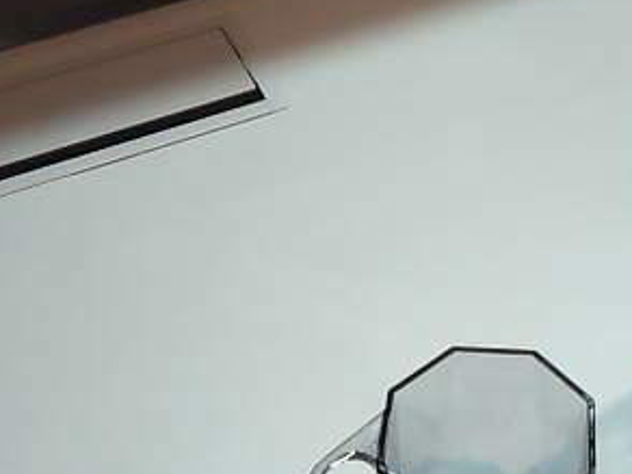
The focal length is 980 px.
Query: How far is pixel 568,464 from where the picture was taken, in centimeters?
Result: About 36.7cm.
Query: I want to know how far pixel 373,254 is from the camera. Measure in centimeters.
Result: Maybe 55.8cm.
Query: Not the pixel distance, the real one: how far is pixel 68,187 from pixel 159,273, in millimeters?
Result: Looks like 102mm.
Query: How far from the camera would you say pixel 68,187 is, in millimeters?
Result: Somewhere near 630mm.
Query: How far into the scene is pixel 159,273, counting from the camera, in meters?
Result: 0.568m, roughly.
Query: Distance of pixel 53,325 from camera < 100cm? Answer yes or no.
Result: yes
